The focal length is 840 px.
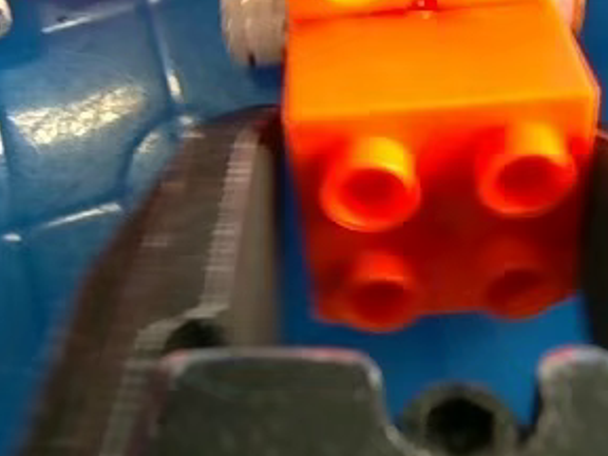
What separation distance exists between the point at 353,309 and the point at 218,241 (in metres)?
0.029

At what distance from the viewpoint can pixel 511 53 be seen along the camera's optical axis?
3.43 inches

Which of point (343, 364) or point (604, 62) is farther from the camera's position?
point (604, 62)

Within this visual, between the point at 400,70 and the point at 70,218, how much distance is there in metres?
0.062

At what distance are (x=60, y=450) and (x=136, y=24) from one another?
0.081 m

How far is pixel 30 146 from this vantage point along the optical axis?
0.128 metres

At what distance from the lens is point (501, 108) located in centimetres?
8.2

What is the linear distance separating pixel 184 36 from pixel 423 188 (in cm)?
5.7

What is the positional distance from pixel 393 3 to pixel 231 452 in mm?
57

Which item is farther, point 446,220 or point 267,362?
point 446,220

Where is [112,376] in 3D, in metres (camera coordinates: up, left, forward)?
(-0.011, 0.014, 0.066)

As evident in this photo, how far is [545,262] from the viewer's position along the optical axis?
95 millimetres

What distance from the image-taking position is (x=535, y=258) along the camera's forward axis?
95 millimetres

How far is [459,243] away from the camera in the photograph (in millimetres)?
93

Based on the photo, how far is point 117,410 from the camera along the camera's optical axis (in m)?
0.065

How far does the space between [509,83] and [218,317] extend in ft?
0.128

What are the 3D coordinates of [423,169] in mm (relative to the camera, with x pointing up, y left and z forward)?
(6, -13, 87)

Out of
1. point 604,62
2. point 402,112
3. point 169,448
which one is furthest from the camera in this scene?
point 604,62

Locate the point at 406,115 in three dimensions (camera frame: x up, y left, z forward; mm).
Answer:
(11, -10, 83)

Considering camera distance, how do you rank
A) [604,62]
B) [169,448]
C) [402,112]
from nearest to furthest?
[169,448] < [402,112] < [604,62]

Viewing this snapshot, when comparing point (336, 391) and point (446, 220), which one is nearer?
point (336, 391)

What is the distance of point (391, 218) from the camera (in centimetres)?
8.6

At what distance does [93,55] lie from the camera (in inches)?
5.08
